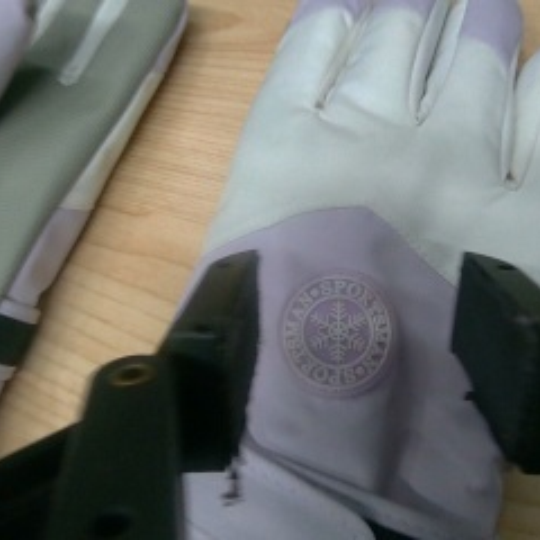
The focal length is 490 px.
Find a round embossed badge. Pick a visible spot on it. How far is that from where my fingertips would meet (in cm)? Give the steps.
Where the fingertips would meet: at (348, 298), depth ~ 11.2 cm
Round embossed badge: at (338, 320), depth ~ 10.7 cm
Ahead = object depth - fingertip depth = 10.7 - 11.2 = -0.5 cm
Right of the fingertips ~ -0.3 cm
Down from the fingertips ~ 0.5 cm
Total distance = sqrt(ahead**2 + right**2 + down**2) = sqrt((-0.5)**2 + (-0.3)**2 + 0.5**2) = 0.8 cm
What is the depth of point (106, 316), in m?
0.18
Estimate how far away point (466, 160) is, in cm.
12.3
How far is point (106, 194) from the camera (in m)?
0.20
